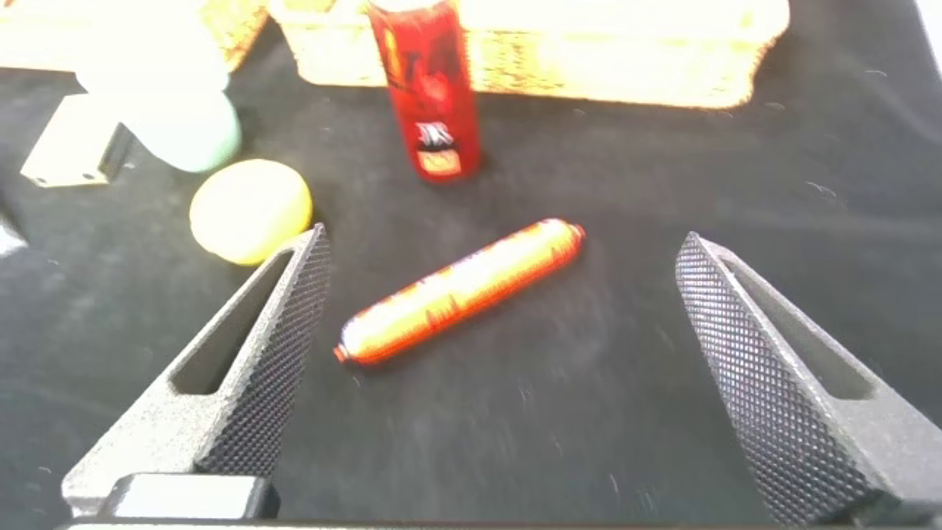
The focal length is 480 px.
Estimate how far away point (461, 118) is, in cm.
32.2
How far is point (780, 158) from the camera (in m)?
0.344
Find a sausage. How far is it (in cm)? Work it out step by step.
Pixel: (459, 289)
Endpoints: (446, 267), (471, 315)
Span in the image = √((471 − 446)² + (315 − 267)²) = 54 px
Real span ≈ 3.5 cm
Distance from the camera = focal length × real span ÷ span in the image = 480 × 3.5 ÷ 54 = 31.1 cm
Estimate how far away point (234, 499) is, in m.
0.067
